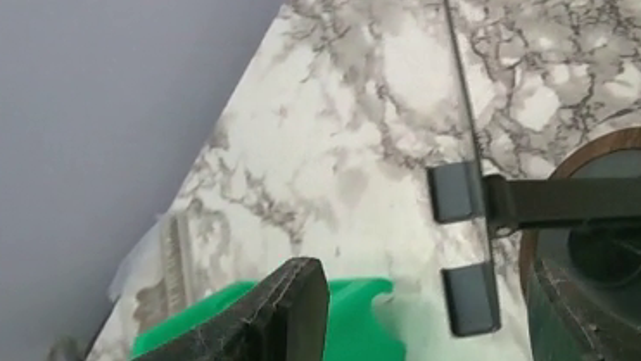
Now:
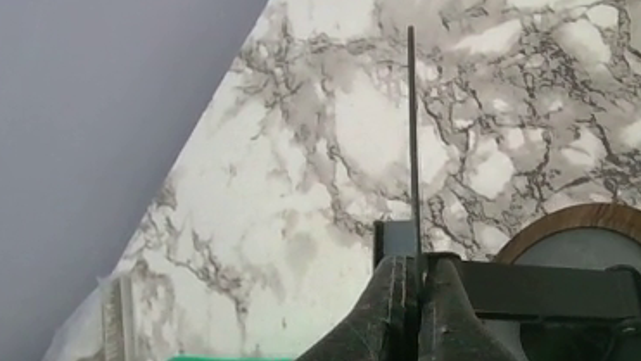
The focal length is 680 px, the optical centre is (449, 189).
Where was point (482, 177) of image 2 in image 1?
[529, 110]
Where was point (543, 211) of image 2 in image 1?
[587, 140]
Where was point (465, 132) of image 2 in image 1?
[512, 69]
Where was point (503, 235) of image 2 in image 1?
[549, 165]
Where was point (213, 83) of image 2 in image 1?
[260, 31]
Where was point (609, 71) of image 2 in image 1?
out of view
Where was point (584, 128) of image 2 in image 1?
[628, 63]
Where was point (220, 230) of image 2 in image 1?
[272, 168]
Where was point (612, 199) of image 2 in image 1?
out of view
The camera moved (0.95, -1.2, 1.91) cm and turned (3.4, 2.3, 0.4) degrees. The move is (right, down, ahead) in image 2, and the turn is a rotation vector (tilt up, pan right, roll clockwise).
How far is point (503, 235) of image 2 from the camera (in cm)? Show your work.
Match in image 1: (549, 165)
Lens distortion: small
Without the rotation = (549, 165) rotated by (-3.4, -2.3, -0.4) degrees = (521, 205)
Shift in y = 205 - 235 = -30 px
Pixels from centre = 205 - 189 = 16 px
Depth = (focal length × move down - pixels from centre × move ahead) / shift = (680 × (-1.2) - 16 × 1.91) / (-30) = (-816 - 30.56) / (-30) = -846.56 / (-30) = 28.2 cm
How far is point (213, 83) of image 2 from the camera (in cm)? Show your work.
Match in image 1: (260, 31)
Lens distortion: small
Without the rotation = (260, 31) rotated by (-3.4, -2.3, -0.4) degrees = (232, 73)
Shift in x = 232 - 213 = 19 px
Pixels from centre = 232 - 449 = -217 px
Depth = (focal length × move right - pixels from centre × move ahead) / shift = (680 × 0.95 - (-217) × 1.91) / 19 = (646 - (-414.47)) / 19 = 1060.47 / 19 = 55.8 cm
